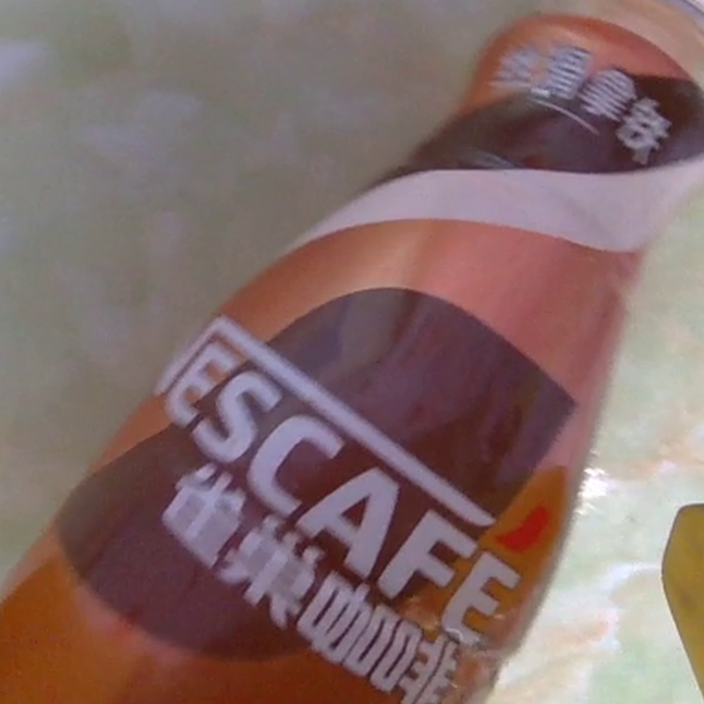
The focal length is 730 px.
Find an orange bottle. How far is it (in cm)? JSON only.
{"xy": [321, 524], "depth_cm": 6.9}
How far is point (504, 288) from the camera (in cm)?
8.2
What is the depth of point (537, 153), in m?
0.09
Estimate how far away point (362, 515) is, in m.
0.07
